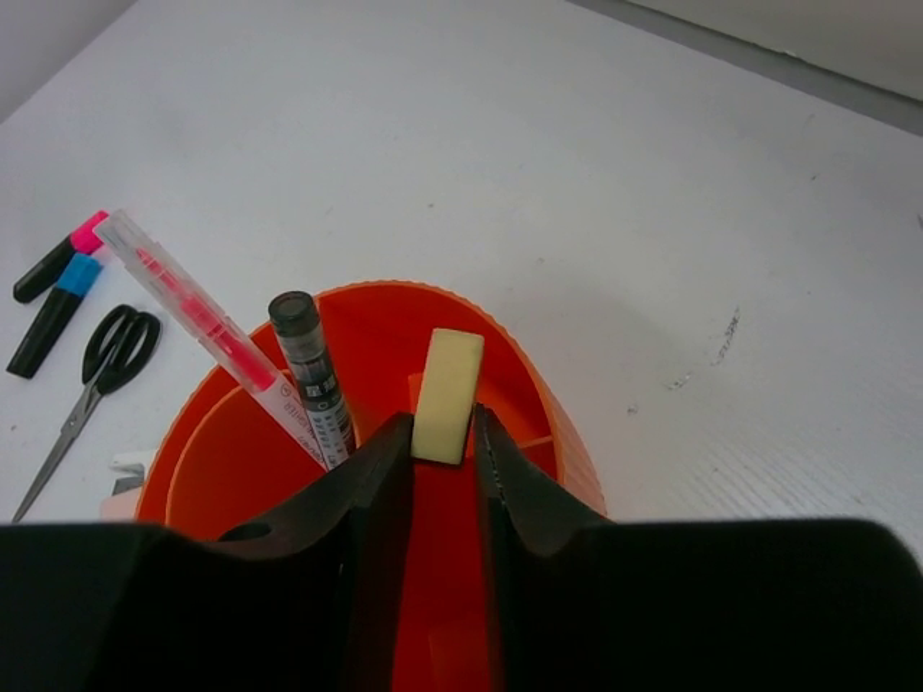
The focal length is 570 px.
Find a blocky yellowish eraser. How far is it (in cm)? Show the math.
Position in the image: (456, 352)
Edge pixels: (434, 460), (458, 332)
Size in the image = √((458 − 434)² + (460 − 332)²) = 130 px
Physical size ≈ 3.1 cm
Depth = focal length × physical size / size in the image = 570 × 3.1 / 130 = 13.6 cm
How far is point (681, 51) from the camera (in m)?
0.313
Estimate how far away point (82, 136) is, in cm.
59.7
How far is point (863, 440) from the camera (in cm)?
19.9
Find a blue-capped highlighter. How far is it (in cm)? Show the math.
Position in the image: (81, 273)
Edge pixels: (17, 374), (91, 256)
Size in the image = √((91 − 17)² + (374 − 256)²) = 139 px
Physical size ≈ 10.4 cm
Depth = focal length × physical size / size in the image = 570 × 10.4 / 139 = 42.6 cm
